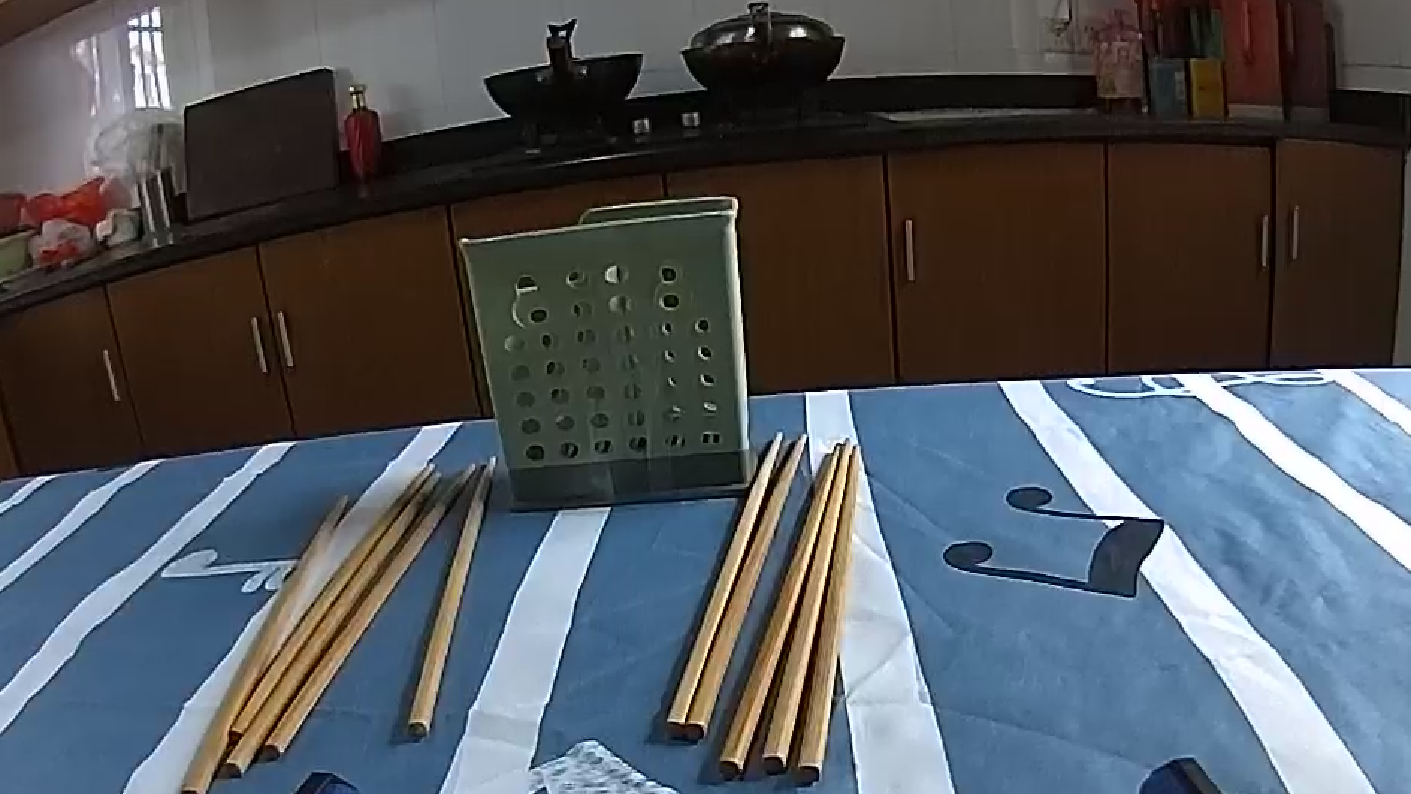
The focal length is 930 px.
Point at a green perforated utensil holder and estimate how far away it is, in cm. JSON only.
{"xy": [610, 346], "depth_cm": 42.7}
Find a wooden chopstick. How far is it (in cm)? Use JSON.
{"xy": [752, 501], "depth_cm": 43.6}
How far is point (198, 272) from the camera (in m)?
1.436
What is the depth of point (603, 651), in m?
0.339
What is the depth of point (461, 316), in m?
1.524
